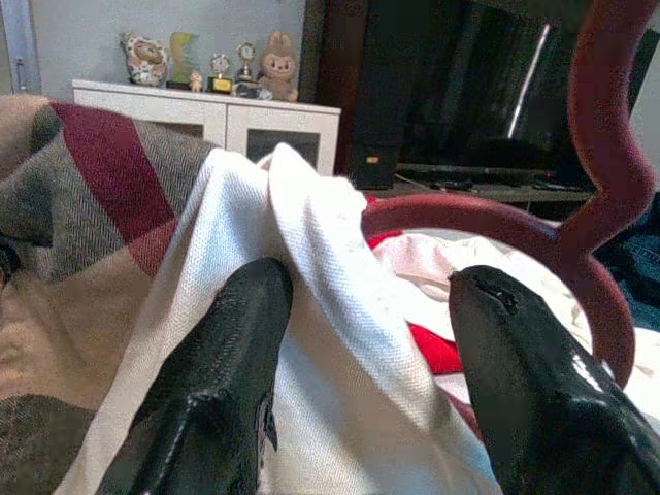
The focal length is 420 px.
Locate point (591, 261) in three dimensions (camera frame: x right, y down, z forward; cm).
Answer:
(6.0, 0.3, 9.6)

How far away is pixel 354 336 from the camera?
9.7 centimetres

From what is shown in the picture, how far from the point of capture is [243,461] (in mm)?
67

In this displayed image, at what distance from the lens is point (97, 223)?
111 mm

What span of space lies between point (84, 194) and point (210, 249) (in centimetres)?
3.8

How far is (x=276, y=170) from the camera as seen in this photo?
0.109m

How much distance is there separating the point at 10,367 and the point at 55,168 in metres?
0.070

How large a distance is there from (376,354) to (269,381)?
0.026 metres

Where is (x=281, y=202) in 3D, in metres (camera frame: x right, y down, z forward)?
(-0.013, -0.011, 0.103)

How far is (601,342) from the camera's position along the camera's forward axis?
108 millimetres

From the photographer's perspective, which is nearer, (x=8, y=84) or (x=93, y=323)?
(x=93, y=323)

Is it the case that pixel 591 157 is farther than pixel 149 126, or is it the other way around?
pixel 149 126

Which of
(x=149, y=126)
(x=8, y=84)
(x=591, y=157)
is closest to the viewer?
(x=591, y=157)

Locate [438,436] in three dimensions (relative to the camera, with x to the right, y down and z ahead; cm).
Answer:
(2.5, 4.5, 9.8)

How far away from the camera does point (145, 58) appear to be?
1250 mm

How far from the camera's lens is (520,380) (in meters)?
0.067

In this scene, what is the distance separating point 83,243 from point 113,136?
0.030m

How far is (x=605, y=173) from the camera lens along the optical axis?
3.31 inches

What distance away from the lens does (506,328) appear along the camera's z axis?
76 mm

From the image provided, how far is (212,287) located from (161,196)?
2.8cm

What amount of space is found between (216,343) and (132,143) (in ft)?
0.236

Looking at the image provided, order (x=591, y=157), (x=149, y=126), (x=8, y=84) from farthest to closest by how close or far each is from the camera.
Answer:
(x=8, y=84) → (x=149, y=126) → (x=591, y=157)
